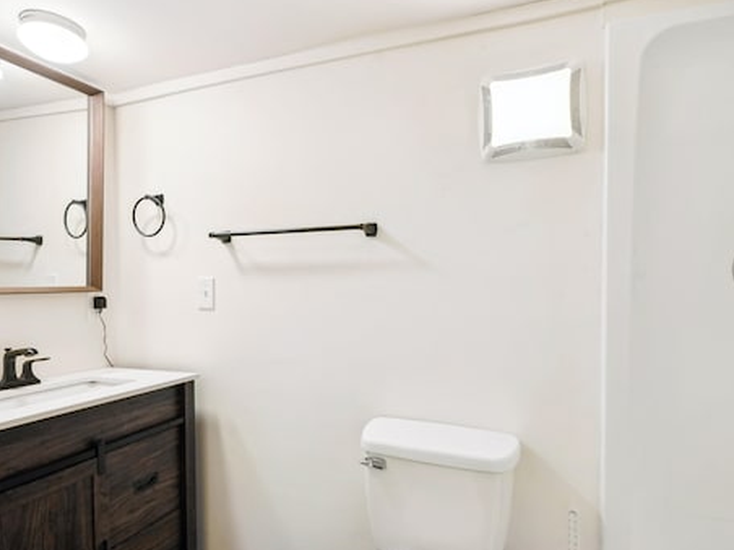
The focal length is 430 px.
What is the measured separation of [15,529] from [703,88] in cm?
217

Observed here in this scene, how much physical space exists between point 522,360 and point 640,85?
0.83 meters

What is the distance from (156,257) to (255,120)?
28.6 inches

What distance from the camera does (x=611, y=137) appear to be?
1.12m

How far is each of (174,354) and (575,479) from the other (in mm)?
1574

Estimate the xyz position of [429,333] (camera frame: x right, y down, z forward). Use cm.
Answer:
(21, 20, 141)

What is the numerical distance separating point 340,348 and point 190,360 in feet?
2.27

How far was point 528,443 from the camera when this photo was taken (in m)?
1.27

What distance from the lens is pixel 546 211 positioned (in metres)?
1.27

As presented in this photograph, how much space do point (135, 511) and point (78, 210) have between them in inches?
47.1

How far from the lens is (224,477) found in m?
1.71

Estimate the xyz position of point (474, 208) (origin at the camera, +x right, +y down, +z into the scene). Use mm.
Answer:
(349, -212, 1355)

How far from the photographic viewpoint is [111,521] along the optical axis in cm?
138

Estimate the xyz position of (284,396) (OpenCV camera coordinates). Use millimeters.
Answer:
(-306, 462, 1617)

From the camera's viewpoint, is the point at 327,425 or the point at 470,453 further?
the point at 327,425

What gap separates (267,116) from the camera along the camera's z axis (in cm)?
167

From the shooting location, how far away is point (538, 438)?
4.14 ft

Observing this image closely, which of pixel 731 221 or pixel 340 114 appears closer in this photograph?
pixel 731 221

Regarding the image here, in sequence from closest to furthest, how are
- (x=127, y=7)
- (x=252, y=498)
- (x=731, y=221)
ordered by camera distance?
1. (x=731, y=221)
2. (x=127, y=7)
3. (x=252, y=498)

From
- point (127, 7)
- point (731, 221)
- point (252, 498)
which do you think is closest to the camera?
point (731, 221)

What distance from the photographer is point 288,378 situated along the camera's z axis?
161cm

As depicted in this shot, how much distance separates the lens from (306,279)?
62.5 inches
